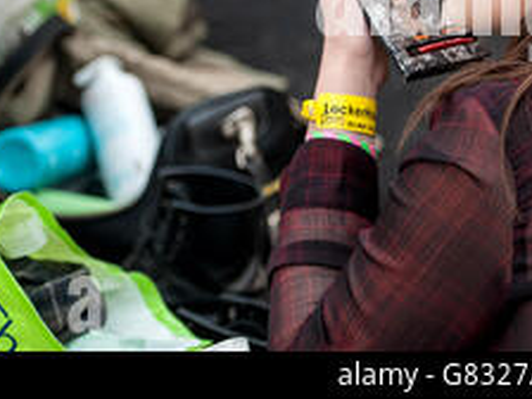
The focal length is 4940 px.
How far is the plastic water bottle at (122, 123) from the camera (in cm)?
426.5
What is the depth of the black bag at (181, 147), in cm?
421.6
